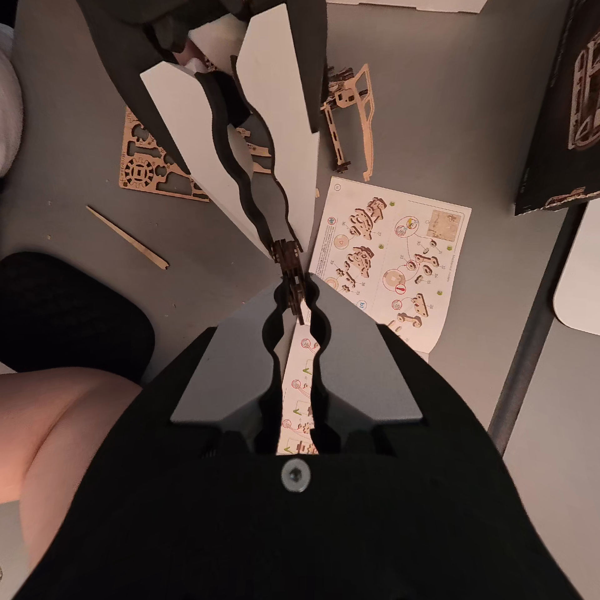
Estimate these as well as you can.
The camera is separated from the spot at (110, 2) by 9.1 cm.
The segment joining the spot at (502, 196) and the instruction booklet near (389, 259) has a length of 12.3 cm.
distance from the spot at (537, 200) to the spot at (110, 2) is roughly 30.1 cm
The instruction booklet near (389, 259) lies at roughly 25.2 cm from the camera.
